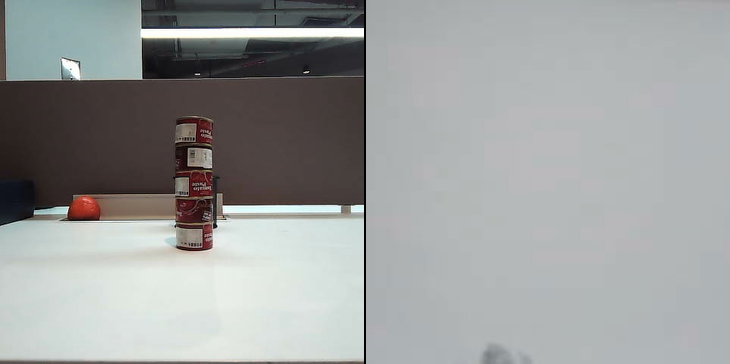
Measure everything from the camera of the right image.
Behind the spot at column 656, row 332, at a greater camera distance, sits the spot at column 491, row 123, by 11.5 centimeters.
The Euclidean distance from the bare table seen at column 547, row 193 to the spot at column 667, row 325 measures 9.6 centimeters.
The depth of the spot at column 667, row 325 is 28.8 centimeters.
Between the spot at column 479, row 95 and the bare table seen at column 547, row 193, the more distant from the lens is the spot at column 479, row 95.
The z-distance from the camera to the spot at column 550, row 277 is 30.5 centimeters.
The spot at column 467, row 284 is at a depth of 29.9 centimeters.
